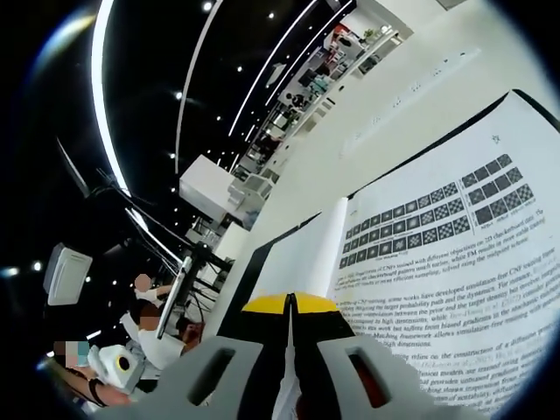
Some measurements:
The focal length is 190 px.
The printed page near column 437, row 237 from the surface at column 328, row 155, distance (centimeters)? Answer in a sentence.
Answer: Measured point to point, the printed page near column 437, row 237 and the surface at column 328, row 155 are 31.1cm apart.
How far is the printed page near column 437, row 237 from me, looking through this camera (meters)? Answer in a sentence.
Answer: The distance between the lens and the printed page near column 437, row 237 is 0.066m.
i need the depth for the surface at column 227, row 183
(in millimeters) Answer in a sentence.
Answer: From where the picture was taken, the surface at column 227, row 183 is about 4474mm away.
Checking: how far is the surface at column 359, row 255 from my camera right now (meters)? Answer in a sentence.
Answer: From where the picture was taken, the surface at column 359, row 255 is about 0.110m away.
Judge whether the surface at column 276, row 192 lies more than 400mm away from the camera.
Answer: Yes
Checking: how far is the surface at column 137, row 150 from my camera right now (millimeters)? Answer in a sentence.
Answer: The distance between the lens and the surface at column 137, row 150 is 2371mm.
